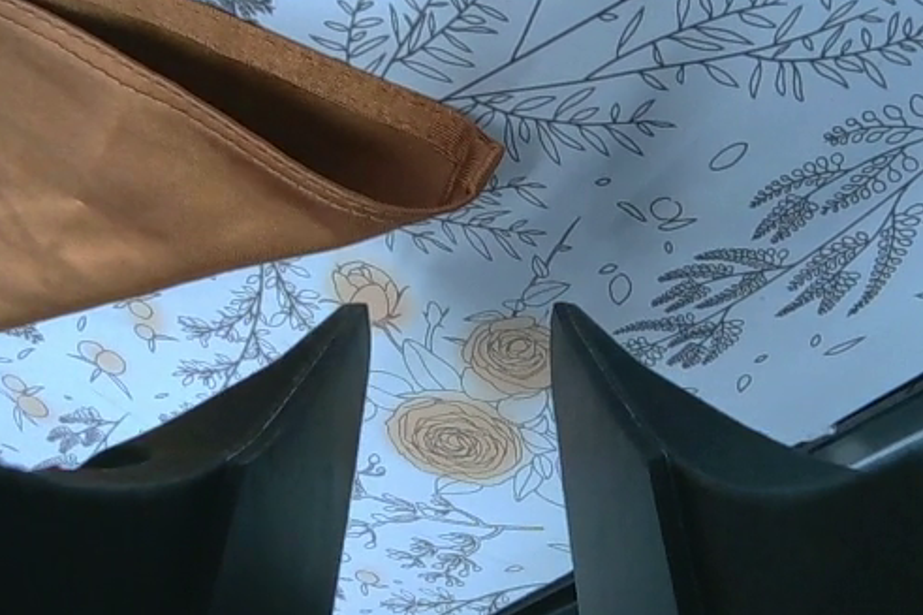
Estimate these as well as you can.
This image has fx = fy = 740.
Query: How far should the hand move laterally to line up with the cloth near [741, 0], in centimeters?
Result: right by 4.7
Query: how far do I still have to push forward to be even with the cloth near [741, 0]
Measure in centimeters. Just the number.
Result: 2.5
